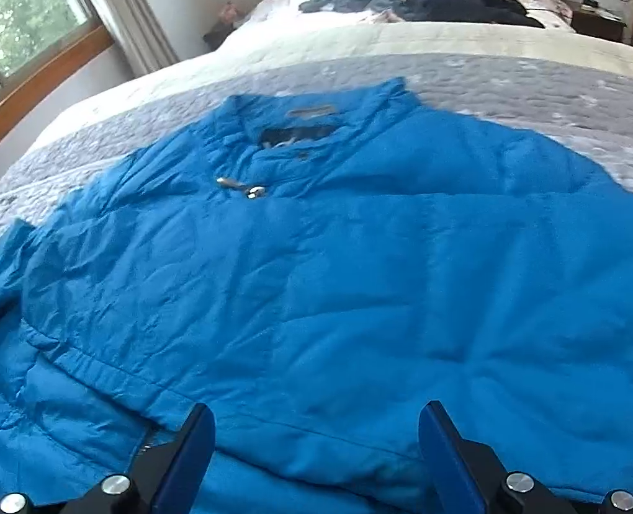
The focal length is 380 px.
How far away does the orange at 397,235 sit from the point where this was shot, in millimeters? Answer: Orange not visible
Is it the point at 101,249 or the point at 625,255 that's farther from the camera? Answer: The point at 101,249
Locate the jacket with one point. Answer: 347,282
